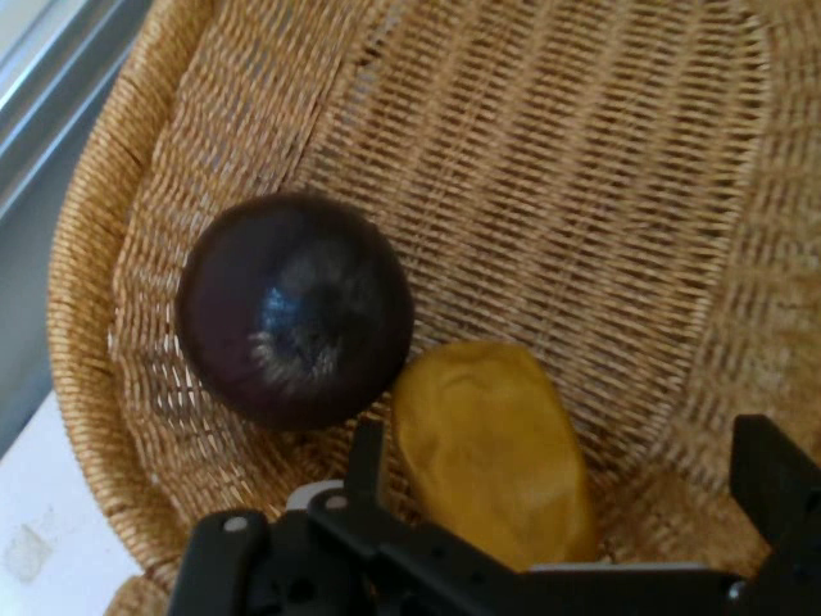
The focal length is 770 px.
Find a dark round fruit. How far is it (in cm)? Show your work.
Location: (295, 304)
Edge pixels: (177, 312), (412, 312)
Size in pixels = 412 - 177 = 235 px
True size ~ 7.6 cm
Depth = focal length * true size / size in pixels = 770 * 7.6 / 235 = 24.9 cm
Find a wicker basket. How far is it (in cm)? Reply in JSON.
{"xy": [588, 176], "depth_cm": 30.5}
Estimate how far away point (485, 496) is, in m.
0.23
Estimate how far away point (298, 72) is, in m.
0.32
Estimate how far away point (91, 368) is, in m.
0.25
